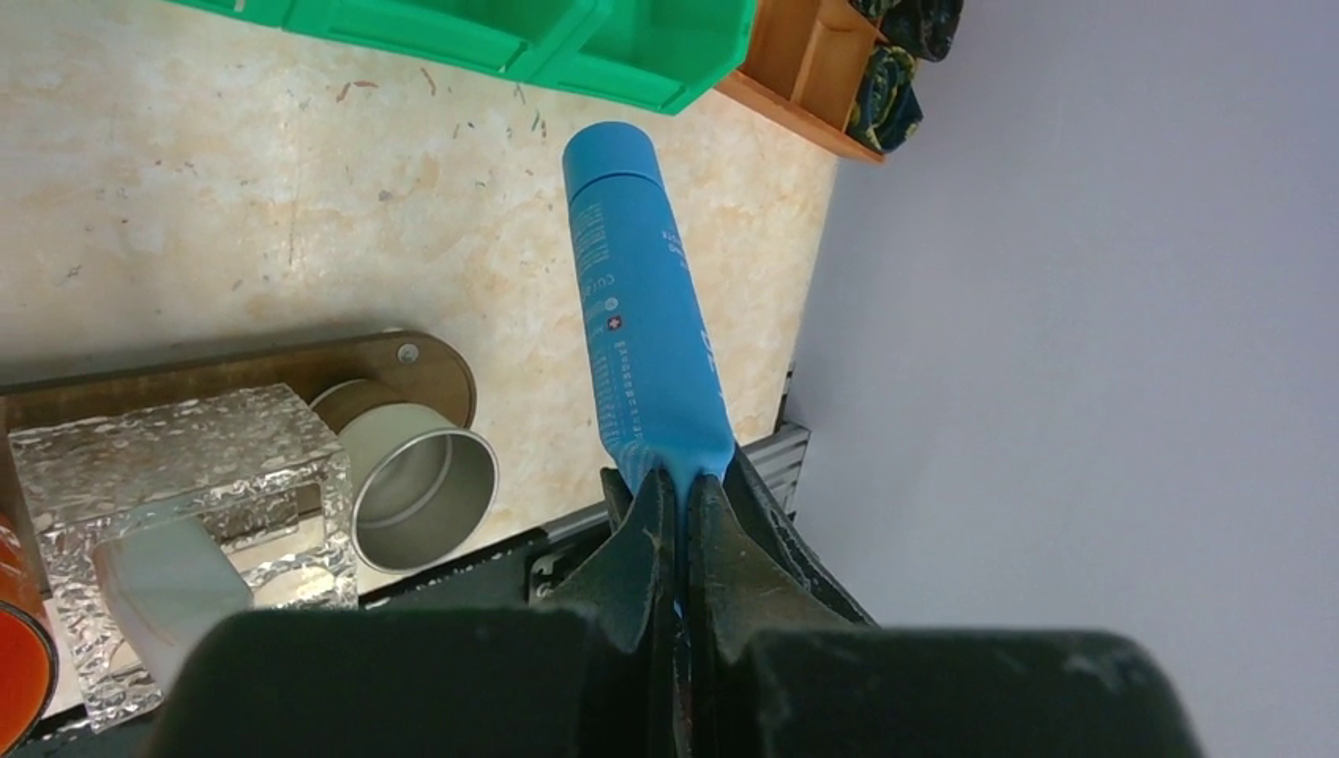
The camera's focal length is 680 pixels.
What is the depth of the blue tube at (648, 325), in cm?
17.4
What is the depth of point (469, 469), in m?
0.368
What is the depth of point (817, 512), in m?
0.823
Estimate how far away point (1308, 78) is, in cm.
47.8
